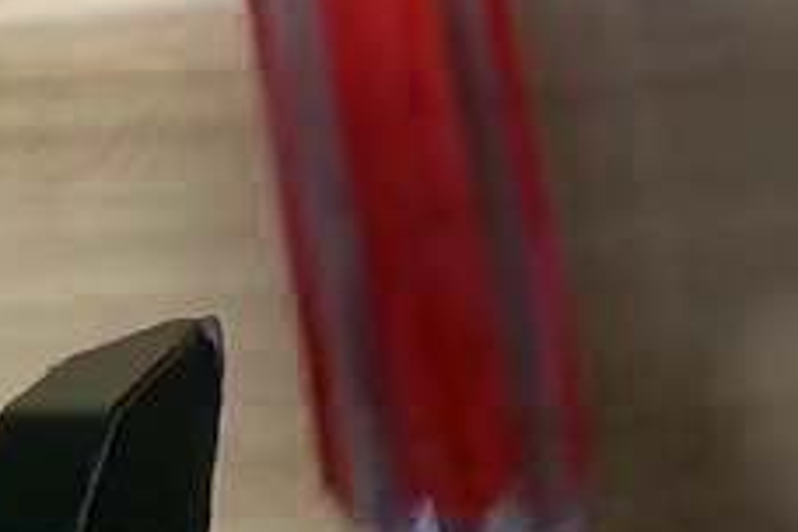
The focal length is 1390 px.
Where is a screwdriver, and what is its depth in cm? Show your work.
Pixel: (404, 278)
Edge pixels: (319, 453), (581, 411)
Apparent span = sqrt((581 - 319)^2 + (453 - 411)^2) = 265 px
True span ≈ 2.2 cm
Distance = focal length * true span / apparent span = 1390 * 2.2 / 265 = 11.5 cm
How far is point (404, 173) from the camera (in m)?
0.114
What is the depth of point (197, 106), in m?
0.129
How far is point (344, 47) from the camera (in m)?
0.117
